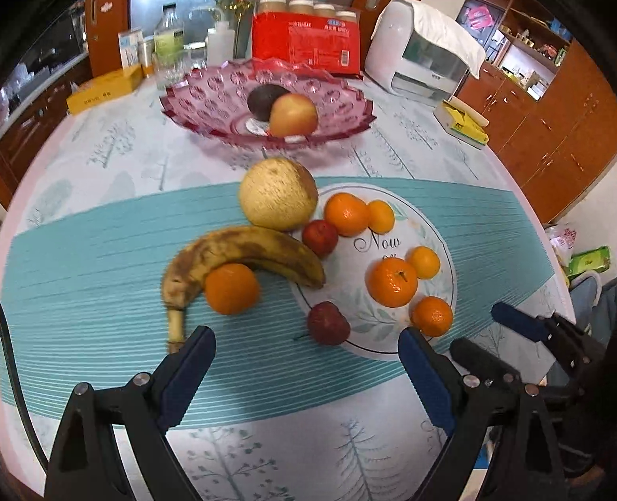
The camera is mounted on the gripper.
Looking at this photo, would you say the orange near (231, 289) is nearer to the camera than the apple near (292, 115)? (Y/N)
Y
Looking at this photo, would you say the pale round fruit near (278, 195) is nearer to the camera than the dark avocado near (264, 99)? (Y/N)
Y
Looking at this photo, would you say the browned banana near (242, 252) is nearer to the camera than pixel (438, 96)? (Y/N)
Y
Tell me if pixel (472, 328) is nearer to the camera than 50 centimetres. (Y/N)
Y
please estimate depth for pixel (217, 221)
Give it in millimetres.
223 millimetres
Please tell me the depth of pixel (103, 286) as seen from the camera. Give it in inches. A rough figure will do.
6 inches
